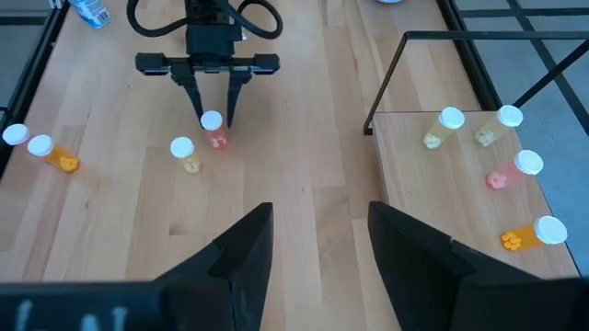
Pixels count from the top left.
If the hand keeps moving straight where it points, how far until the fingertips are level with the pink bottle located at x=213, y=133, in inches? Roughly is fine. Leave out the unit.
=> 11
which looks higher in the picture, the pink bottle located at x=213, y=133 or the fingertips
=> the pink bottle located at x=213, y=133
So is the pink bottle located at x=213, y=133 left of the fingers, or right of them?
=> left
